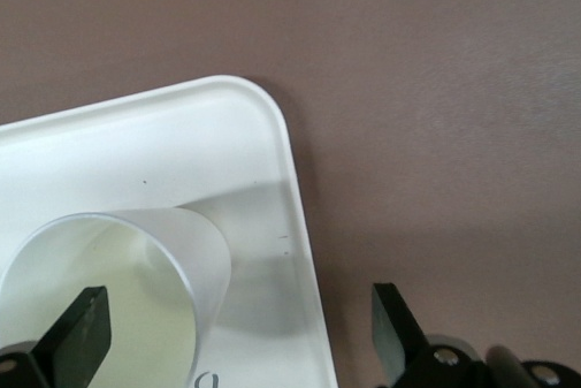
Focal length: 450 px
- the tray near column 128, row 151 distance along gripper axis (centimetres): 7.9
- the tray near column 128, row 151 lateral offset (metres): left: 0.064
